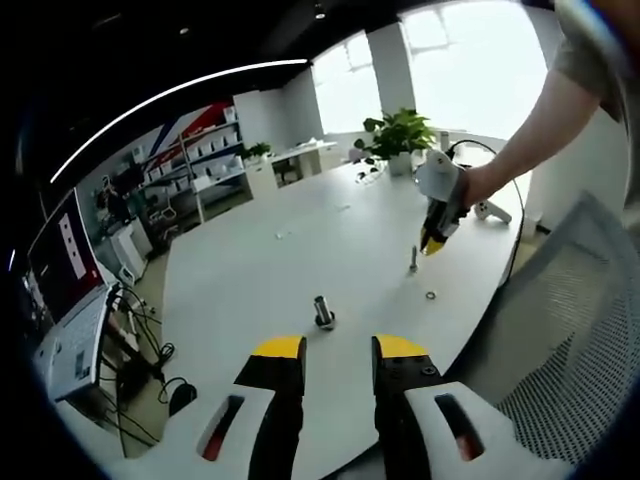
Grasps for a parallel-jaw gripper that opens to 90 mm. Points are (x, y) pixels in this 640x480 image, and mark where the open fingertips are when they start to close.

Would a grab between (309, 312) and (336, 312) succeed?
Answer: Yes

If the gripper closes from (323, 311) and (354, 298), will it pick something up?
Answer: No

